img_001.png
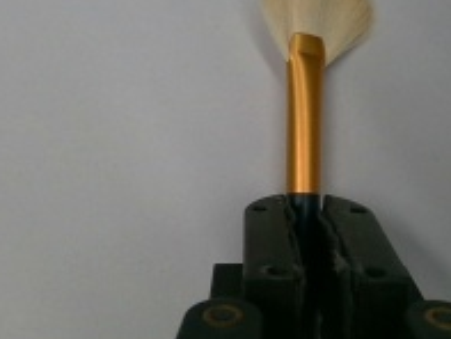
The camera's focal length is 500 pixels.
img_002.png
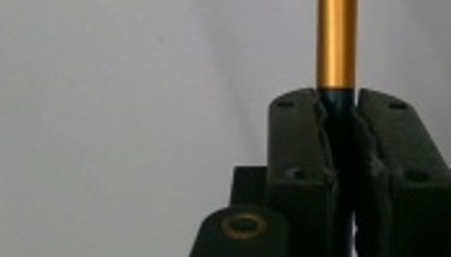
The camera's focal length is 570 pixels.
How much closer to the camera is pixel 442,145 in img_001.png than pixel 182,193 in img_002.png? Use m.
0.063 m

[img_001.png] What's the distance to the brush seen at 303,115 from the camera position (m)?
0.104 m

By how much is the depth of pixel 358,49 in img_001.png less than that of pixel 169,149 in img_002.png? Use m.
0.066 m

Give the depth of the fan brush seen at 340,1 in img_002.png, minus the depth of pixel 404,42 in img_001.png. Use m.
-0.027 m

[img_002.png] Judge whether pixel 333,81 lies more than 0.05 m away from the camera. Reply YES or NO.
YES

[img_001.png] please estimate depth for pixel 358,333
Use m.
0.070 m

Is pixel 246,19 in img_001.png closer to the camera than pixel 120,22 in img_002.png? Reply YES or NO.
YES

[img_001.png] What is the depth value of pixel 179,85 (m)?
0.118 m

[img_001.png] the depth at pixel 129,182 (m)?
0.115 m

